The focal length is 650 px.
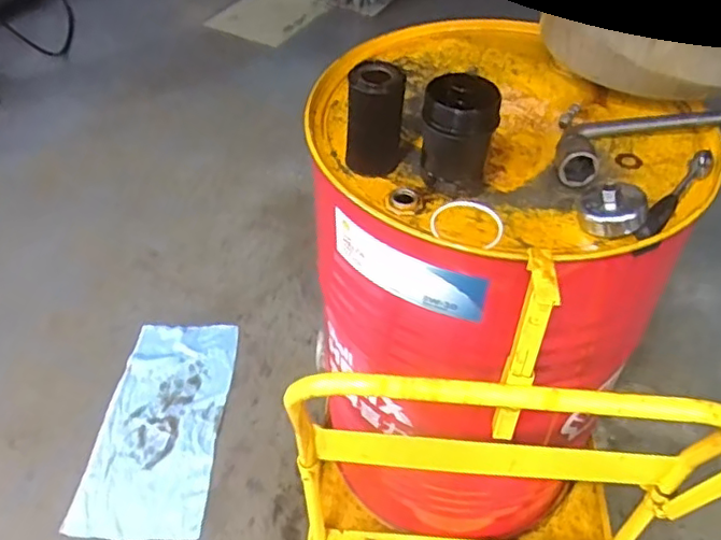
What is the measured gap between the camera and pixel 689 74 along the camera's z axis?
0.85 m

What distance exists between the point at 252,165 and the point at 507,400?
1.61 meters

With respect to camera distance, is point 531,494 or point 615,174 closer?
point 615,174

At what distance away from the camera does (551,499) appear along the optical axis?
4.487 feet

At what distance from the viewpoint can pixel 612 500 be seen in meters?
1.36

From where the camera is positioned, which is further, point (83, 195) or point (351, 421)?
point (83, 195)

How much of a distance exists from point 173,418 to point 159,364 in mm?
171

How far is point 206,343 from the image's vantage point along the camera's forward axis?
178.3cm

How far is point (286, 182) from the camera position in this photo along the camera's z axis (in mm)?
2180

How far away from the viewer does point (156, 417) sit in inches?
64.24

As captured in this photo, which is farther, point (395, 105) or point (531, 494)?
point (531, 494)

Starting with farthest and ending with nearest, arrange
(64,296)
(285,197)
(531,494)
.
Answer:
(285,197), (64,296), (531,494)

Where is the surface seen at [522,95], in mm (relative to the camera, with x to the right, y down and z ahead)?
(243, -263, 972)

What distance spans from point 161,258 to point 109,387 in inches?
17.00

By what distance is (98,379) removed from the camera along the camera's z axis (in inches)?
67.07

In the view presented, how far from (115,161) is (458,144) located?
1.81 meters

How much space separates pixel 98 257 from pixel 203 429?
2.275ft

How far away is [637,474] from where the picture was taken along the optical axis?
3.243ft

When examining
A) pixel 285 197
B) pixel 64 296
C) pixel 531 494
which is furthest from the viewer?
pixel 285 197

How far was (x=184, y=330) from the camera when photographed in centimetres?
182.3

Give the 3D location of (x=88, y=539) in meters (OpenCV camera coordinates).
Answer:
(-0.597, 0.592, 1.422)

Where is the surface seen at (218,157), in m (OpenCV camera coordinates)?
(-0.486, -0.386, 2.224)

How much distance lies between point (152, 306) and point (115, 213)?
393 millimetres
